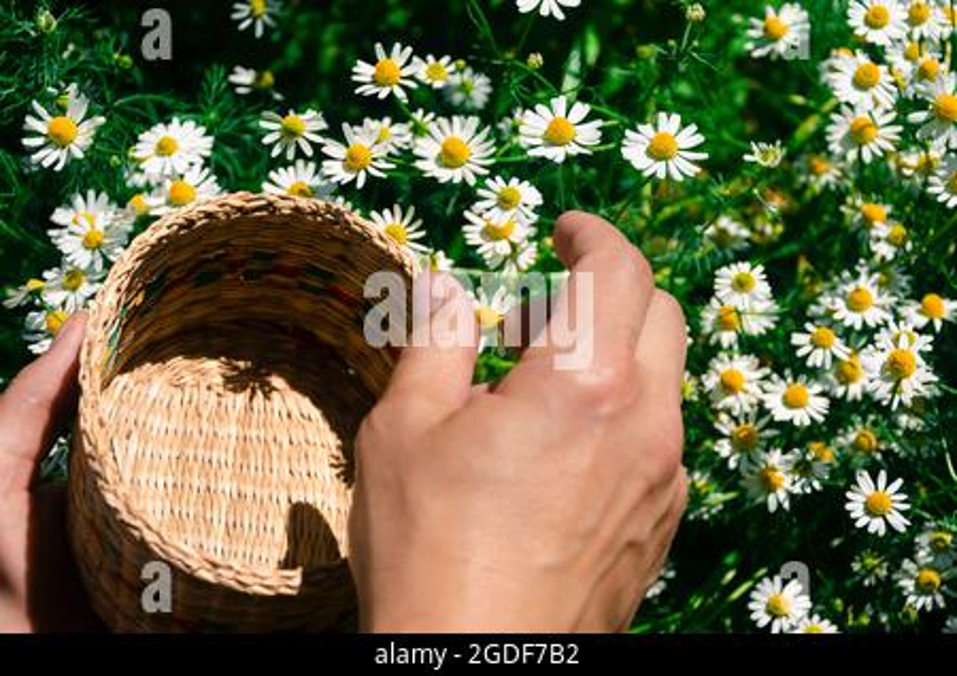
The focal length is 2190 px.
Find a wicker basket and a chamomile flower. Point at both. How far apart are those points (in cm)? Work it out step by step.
Wicker basket: pixel (228, 415), depth ≈ 80.4 cm
Chamomile flower: pixel (560, 130), depth ≈ 81.4 cm
Offset in the image plane ≈ 16.2 cm
Depth offset = 81.4 - 80.4 = 1.0 cm
Straight-line distance = √(offset in the image plane² + depth offset²) = √(16.2² + 1.0²) = 16.2 cm
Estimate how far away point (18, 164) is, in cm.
84.2
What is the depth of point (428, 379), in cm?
63.0
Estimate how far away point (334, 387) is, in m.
0.82
